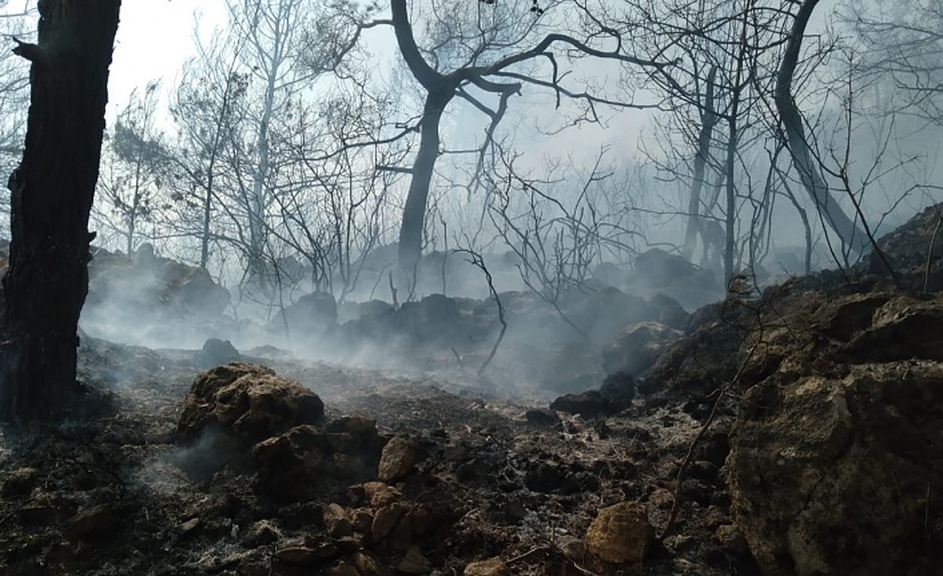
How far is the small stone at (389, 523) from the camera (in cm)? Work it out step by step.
Opposite edges: (399, 503), (373, 542)
True size ≈ 17.1 cm
Apparent size = √((399 − 373)² + (542 − 503)²) = 47 px
Focal length ≈ 610 px
Distance from the camera = focal length × true size ÷ apparent size = 610 × 17.1 ÷ 47 = 221.9 cm
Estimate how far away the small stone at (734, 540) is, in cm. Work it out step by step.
Opposite edges: (721, 524), (743, 556)
True size ≈ 12.7 cm
Apparent size = √((743 − 721)² + (556 − 524)²) = 39 px
Distance from the camera = focal length × true size ÷ apparent size = 610 × 12.7 ÷ 39 = 198.6 cm
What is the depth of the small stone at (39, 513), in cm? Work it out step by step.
Opposite edges: (17, 513), (56, 513)
True size ≈ 14.8 cm
Apparent size = 56 − 17 = 39 px
Distance from the camera = focal length × true size ÷ apparent size = 610 × 14.8 ÷ 39 = 231.5 cm
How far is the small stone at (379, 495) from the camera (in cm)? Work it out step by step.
Opposite edges: (364, 494), (400, 494)
True size ≈ 14.2 cm
Apparent size = 400 − 364 = 36 px
Distance from the camera = focal length × true size ÷ apparent size = 610 × 14.2 ÷ 36 = 240.6 cm
